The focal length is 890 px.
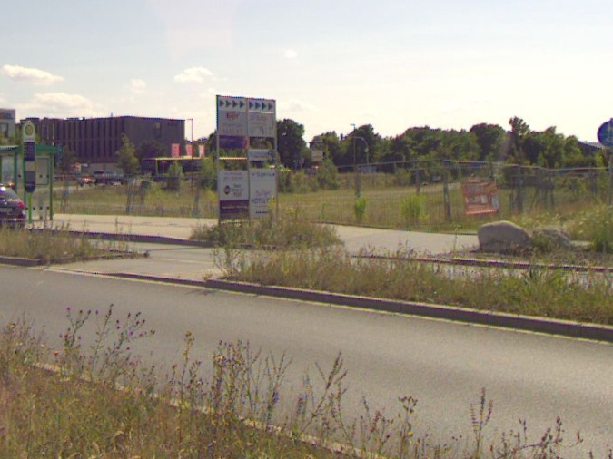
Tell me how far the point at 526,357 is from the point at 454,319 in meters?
1.93

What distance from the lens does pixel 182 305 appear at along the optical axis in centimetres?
1018

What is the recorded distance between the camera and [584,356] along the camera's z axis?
798 cm

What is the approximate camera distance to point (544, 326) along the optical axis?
367 inches

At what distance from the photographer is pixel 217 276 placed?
39.8ft

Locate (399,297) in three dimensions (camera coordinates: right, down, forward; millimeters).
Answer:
(975, 713, 10404)

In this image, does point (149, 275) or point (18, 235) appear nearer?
point (149, 275)

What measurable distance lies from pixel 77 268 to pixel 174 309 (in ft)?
14.0

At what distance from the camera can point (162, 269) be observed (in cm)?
1283

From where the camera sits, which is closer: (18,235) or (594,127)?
(18,235)

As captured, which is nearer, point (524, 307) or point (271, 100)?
point (524, 307)

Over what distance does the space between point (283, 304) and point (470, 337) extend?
96.1 inches

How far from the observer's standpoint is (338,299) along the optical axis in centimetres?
1077

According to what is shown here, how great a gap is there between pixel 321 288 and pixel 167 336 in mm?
2955

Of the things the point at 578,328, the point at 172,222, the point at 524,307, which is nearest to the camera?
the point at 578,328

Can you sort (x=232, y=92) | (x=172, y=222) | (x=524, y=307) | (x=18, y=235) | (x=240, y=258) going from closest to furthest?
(x=524, y=307)
(x=240, y=258)
(x=18, y=235)
(x=232, y=92)
(x=172, y=222)

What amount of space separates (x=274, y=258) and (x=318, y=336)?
3.42 meters

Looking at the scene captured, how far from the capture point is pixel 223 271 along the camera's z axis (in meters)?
12.3

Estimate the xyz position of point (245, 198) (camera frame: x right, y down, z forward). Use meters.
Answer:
(-1.55, -0.74, 22.42)

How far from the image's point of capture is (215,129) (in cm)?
2159

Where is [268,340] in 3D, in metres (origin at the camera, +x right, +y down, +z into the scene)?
(-0.38, 0.98, 8.37)

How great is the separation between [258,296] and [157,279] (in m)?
1.82

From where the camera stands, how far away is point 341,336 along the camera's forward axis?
8604mm
